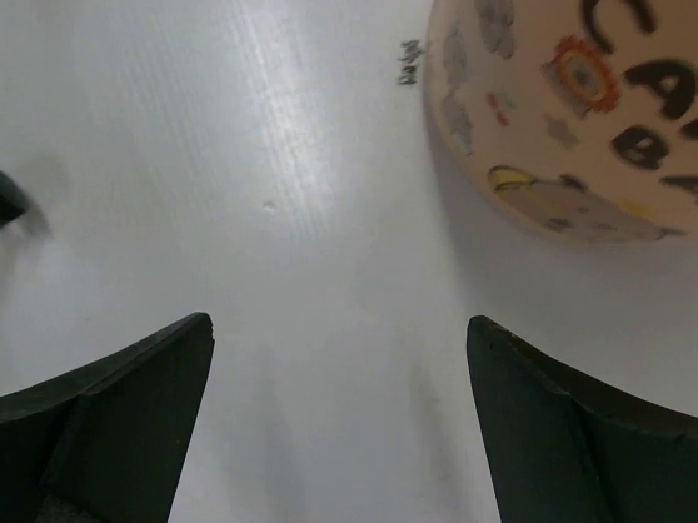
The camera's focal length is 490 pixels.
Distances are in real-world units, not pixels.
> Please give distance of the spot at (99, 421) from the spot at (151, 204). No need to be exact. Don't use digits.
Twenty-two centimetres.
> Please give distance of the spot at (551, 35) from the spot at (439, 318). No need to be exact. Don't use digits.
Nineteen centimetres.
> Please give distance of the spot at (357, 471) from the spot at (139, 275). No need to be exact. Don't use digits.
Seventeen centimetres.
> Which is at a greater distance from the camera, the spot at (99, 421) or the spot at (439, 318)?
The spot at (439, 318).
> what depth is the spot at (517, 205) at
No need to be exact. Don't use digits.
Twenty-five centimetres.
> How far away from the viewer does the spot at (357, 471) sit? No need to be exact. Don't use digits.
Twenty-nine centimetres.
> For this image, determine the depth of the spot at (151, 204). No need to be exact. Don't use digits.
Twenty-nine centimetres.
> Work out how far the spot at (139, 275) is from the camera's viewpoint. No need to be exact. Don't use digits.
Twenty-nine centimetres.
